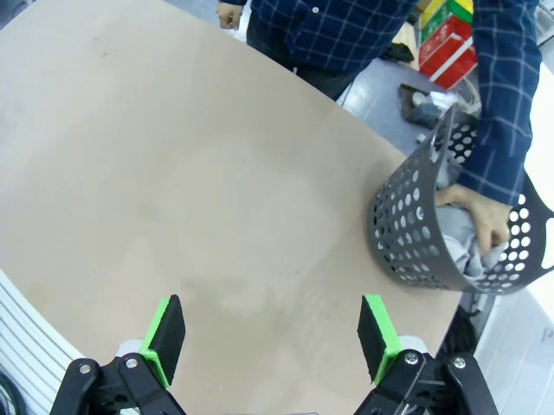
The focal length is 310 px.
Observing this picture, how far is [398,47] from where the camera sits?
174.1cm

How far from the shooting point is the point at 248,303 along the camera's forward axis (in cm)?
43.7

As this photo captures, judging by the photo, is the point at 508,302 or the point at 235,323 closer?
the point at 235,323

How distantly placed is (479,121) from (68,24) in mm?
793

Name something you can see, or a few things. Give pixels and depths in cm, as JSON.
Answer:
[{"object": "training pants", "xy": [463, 251], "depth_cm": 37.3}, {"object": "black perforated basket", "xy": [407, 234], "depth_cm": 37.2}]

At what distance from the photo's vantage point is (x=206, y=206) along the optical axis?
45.6cm

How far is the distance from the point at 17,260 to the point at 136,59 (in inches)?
15.96

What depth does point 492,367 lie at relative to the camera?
3.995ft

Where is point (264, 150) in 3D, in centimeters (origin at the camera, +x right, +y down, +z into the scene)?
(-2.0, -10.7, 49.8)

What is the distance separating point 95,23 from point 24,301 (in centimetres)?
55.0

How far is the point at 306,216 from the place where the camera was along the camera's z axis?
48.7 cm

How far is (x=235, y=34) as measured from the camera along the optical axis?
62.40 inches

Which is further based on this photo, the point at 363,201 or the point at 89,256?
the point at 363,201

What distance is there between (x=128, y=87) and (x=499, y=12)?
1.961ft

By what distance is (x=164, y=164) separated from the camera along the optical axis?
1.498ft

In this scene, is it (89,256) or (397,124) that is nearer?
(89,256)

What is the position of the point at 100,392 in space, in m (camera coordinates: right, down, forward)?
(-0.056, 0.056, 0.079)

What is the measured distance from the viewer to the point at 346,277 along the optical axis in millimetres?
479
